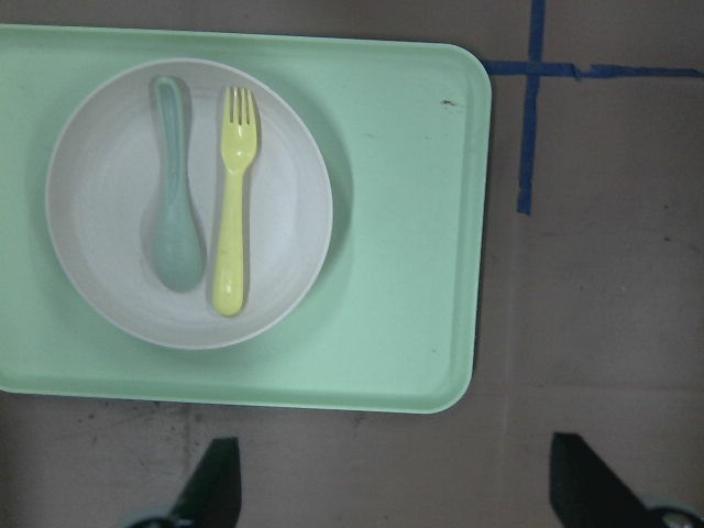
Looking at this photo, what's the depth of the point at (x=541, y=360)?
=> Approximately 39.2 cm
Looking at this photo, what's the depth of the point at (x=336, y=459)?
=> Approximately 40.1 cm
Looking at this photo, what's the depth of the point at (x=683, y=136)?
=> Approximately 37.2 cm
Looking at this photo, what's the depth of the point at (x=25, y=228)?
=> Approximately 37.8 cm
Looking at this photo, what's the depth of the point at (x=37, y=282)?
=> Approximately 38.3 cm
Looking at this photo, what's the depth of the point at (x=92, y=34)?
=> Approximately 36.2 cm
